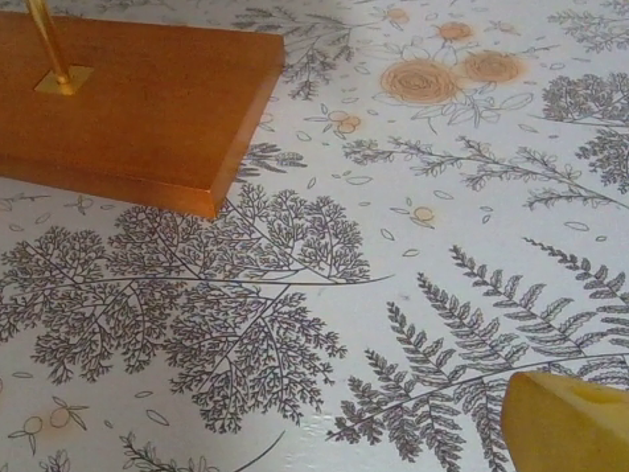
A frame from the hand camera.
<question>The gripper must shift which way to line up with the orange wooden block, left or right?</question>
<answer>left</answer>
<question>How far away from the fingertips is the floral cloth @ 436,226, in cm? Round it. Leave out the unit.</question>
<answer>14</answer>
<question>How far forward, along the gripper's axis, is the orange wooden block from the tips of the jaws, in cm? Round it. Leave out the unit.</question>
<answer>16</answer>
